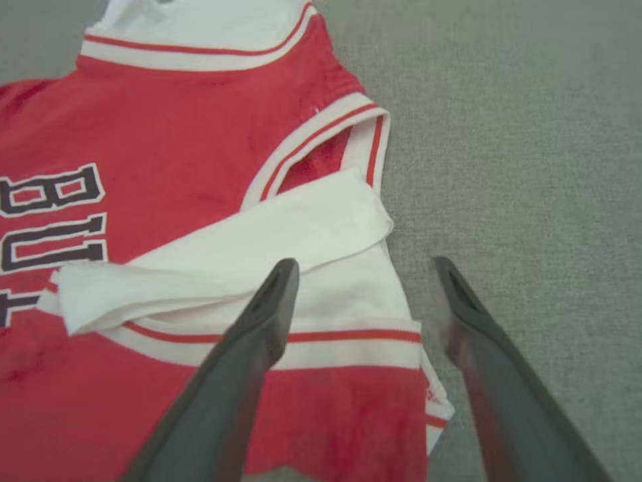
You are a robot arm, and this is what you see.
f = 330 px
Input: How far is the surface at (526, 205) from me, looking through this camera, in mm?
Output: 149 mm
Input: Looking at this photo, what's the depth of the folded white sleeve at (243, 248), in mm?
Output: 146 mm
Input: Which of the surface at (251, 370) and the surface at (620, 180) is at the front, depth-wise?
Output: The surface at (251, 370)
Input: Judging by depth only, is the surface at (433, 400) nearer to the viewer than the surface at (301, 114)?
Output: Yes
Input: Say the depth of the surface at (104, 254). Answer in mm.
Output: 162 mm
